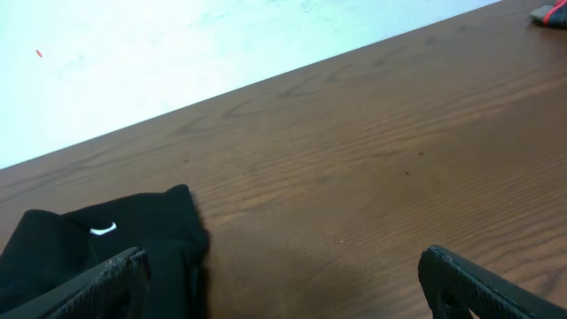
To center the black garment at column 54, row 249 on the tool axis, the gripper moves 8.3 inches left and 4.6 inches down.
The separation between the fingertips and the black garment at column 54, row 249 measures 10.7 inches.
